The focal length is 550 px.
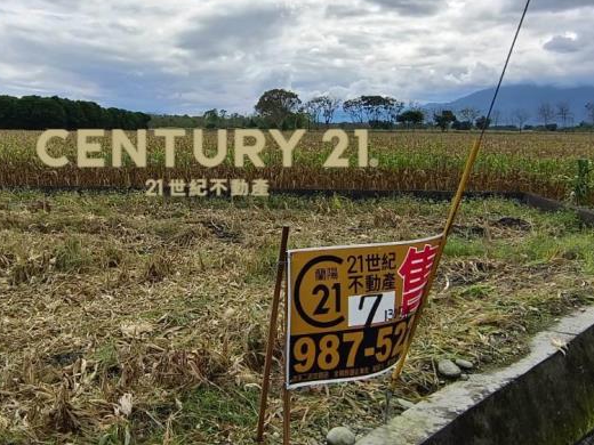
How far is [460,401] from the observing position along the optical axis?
10.3 ft

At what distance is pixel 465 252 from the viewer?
21.2 feet

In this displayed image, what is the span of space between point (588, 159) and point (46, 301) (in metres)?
11.9

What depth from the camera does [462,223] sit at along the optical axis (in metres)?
8.68

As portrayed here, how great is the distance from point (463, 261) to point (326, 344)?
403 centimetres

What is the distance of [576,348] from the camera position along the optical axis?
4.14 meters

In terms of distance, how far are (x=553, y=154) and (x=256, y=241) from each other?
1302 cm

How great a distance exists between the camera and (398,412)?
303 centimetres

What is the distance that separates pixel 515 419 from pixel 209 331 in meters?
1.82

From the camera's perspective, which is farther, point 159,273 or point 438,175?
point 438,175

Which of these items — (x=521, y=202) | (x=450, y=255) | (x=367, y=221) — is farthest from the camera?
(x=521, y=202)

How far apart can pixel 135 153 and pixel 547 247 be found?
8.70 m

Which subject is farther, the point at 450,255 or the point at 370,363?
the point at 450,255

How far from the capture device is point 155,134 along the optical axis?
16.5 m

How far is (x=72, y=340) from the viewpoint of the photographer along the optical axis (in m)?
3.47

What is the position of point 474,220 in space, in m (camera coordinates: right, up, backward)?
(2.56, 0.08, -8.78)

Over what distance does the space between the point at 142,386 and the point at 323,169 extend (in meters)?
9.23

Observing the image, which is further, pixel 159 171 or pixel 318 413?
pixel 159 171

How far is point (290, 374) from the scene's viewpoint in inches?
88.9

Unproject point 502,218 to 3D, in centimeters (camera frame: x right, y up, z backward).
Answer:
(303, 12, -903)

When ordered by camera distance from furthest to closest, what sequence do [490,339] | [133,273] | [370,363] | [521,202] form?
[521,202]
[133,273]
[490,339]
[370,363]

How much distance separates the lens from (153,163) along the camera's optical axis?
11.9 metres

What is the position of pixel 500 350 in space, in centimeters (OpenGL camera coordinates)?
(124, -78, -385)
